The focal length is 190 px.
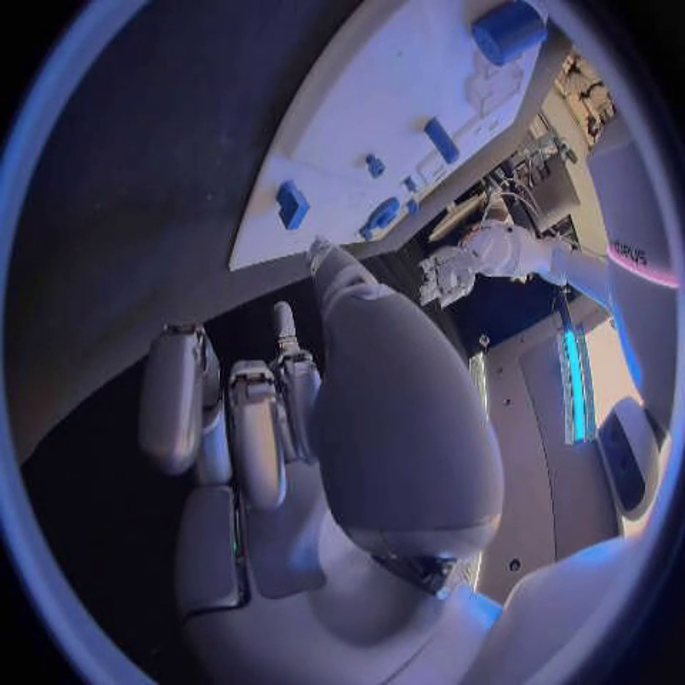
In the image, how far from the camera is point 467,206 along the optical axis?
4.039ft

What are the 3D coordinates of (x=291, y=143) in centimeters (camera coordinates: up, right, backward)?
(9.8, -2.8, -9.2)

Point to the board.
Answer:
[415,87]

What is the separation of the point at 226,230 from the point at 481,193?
1.86 meters

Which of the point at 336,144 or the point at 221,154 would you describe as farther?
the point at 336,144

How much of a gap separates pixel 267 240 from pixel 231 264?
4.1cm

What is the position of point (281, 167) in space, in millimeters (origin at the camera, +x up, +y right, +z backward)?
(101, -40, -114)

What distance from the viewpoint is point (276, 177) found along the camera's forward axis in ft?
0.39

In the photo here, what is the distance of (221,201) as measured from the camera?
109 millimetres

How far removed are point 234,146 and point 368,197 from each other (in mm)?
192

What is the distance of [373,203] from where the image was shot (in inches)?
9.97

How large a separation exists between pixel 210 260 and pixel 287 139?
4.34 inches

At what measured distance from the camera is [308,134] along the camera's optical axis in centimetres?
8.8

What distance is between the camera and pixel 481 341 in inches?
100.57

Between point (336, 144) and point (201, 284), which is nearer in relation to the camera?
point (336, 144)

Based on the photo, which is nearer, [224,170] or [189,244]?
[224,170]

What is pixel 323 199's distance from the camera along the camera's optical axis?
17.6cm

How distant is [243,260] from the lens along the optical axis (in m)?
0.18
